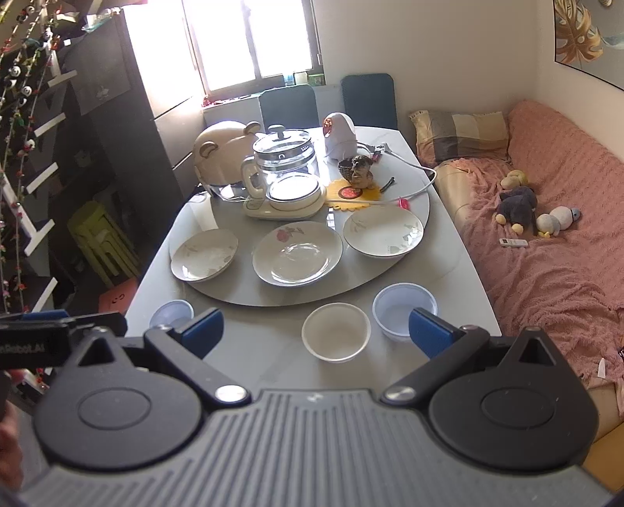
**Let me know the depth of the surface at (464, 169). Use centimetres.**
156.0 cm

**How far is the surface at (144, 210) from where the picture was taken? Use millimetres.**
1807 mm

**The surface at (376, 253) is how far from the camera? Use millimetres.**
629 mm

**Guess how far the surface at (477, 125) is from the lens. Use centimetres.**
164.3 cm

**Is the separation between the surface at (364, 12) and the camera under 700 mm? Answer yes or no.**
no

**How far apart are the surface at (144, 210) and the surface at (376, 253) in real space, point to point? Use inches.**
71.6 in

